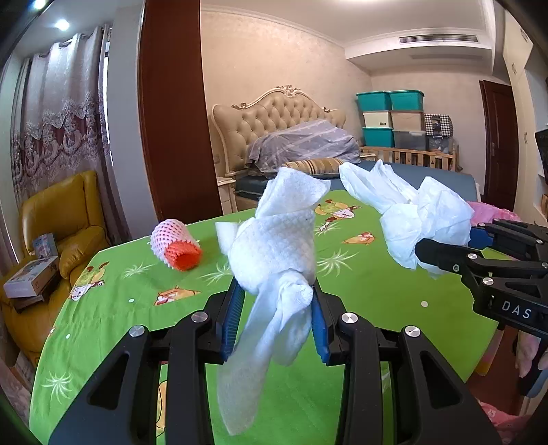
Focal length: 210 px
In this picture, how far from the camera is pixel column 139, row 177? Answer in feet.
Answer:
The camera is separated from pixel column 139, row 177 by 4.2 feet.
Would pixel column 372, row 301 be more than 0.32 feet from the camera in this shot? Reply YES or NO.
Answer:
YES
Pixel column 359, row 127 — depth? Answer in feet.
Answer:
The range from the camera to pixel column 359, row 127 is 10.7 feet.
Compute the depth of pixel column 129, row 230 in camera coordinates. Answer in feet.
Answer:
Pixel column 129, row 230 sits 4.4 feet from the camera.
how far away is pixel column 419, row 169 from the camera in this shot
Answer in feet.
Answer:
The distance between the lens and pixel column 419, row 169 is 5.4 feet.
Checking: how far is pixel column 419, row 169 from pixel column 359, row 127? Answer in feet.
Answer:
The real-world distance between pixel column 419, row 169 and pixel column 359, row 127 is approximately 6.7 feet.
